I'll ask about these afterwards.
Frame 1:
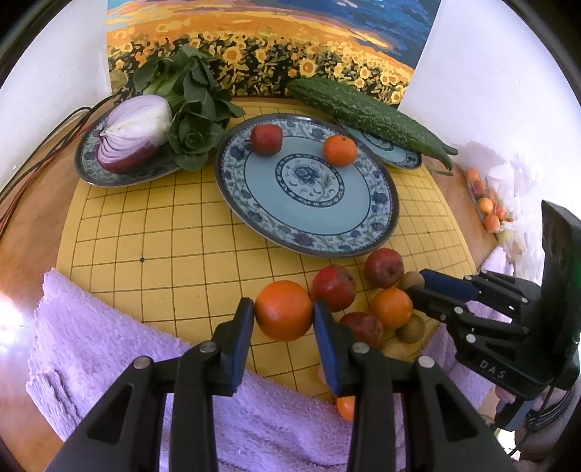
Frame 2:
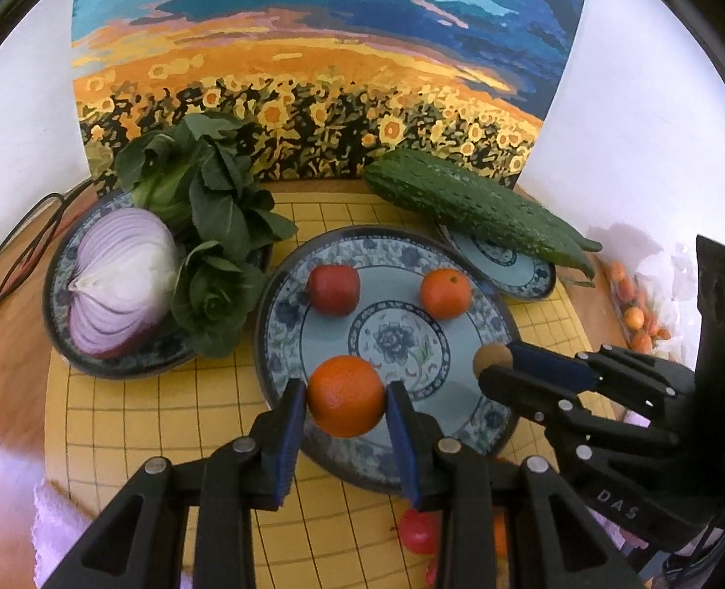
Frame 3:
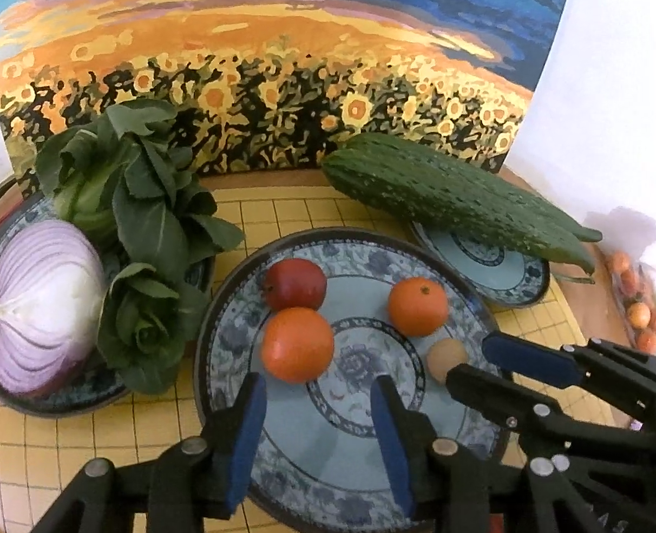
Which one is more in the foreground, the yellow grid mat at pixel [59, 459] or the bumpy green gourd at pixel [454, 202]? yellow grid mat
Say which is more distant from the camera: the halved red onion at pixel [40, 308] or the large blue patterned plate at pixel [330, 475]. large blue patterned plate
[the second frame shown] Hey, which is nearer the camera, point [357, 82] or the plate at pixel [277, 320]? plate at pixel [277, 320]
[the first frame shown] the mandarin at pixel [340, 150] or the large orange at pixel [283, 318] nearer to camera large orange
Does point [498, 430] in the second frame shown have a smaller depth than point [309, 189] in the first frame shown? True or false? true
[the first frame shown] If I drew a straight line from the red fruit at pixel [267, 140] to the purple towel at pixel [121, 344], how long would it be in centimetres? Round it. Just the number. 19
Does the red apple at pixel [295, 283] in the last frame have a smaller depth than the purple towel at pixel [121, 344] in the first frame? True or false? false
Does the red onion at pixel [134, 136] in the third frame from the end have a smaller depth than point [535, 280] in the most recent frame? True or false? true
